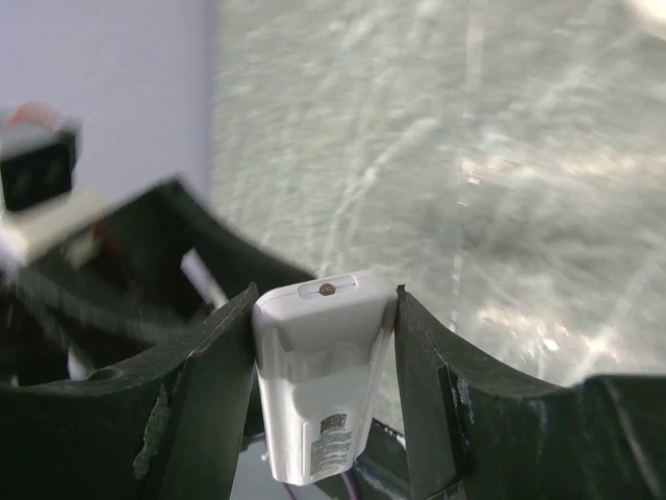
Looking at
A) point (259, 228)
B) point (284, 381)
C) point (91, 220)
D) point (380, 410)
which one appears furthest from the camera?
point (259, 228)

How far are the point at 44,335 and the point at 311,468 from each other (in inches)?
7.60

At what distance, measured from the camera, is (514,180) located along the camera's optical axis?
31.9 cm

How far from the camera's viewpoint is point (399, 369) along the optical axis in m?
0.135

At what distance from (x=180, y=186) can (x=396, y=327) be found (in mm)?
185

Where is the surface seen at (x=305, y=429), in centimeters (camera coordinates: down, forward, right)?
(7.0, 15.8, -1.4)

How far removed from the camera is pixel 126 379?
68mm

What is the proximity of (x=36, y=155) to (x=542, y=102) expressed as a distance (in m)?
0.323

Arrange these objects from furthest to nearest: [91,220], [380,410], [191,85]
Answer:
[191,85], [380,410], [91,220]

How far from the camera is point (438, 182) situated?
371 mm

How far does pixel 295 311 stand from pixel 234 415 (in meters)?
0.033

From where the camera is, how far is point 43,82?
1.936 feet

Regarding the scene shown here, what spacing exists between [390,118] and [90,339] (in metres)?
0.326

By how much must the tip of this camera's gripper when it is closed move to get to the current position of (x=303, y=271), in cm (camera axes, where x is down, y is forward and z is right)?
(-0.4, 10.0, -1.7)

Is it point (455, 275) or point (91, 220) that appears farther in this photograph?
point (455, 275)

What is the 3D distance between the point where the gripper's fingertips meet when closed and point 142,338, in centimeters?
10.1

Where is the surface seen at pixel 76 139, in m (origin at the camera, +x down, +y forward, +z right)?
(-0.059, 0.221, -0.144)

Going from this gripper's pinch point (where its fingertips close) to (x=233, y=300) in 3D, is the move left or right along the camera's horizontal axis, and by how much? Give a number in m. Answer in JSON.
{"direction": "left", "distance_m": 0.029}

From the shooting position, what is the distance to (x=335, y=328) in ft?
0.421

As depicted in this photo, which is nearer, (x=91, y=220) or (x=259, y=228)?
(x=91, y=220)

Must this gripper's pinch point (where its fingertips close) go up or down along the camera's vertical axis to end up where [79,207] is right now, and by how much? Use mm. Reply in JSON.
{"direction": "up", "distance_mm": 41}

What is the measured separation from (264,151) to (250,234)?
12.9 centimetres

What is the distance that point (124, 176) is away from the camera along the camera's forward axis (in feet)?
2.204

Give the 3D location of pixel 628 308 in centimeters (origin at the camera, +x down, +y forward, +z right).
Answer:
(4.0, 26.6, 18.9)

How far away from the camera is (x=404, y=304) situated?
0.127 m

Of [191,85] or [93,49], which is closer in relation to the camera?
[93,49]

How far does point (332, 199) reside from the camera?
1.578 feet
